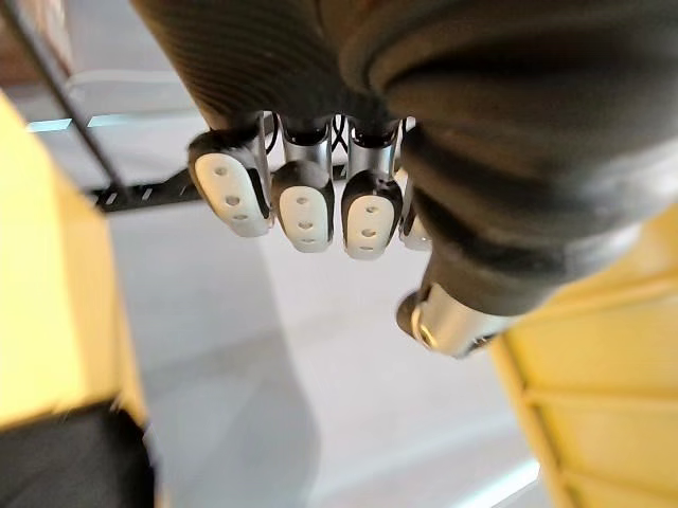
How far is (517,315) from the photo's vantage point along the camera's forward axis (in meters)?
0.084

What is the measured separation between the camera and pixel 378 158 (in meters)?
0.114

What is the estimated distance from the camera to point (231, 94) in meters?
0.080

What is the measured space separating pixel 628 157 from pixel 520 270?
2.8 centimetres

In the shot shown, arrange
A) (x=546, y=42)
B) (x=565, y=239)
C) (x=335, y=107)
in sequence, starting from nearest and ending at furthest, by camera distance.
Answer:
(x=546, y=42) → (x=565, y=239) → (x=335, y=107)

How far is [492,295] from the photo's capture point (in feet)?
0.258

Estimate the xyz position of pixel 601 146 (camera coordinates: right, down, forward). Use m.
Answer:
(0.035, -0.016, 0.044)

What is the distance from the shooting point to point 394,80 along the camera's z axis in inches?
2.42

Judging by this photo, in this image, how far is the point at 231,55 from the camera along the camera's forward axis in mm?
69

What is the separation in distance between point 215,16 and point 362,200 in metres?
0.060

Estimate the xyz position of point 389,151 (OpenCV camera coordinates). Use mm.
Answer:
(14, -38, 108)

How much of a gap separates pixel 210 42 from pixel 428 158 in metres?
0.052

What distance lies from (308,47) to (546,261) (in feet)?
0.215

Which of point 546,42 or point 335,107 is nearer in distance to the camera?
point 546,42

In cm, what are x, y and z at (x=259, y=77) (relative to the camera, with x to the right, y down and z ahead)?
(-2.1, -4.3, 7.5)

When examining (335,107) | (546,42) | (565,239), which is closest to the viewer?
(546,42)

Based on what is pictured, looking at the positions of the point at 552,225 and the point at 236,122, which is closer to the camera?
the point at 552,225

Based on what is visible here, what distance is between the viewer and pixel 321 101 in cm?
8.1

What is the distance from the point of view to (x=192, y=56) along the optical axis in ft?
0.228

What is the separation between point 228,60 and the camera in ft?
0.232

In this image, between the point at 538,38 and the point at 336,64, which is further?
the point at 336,64
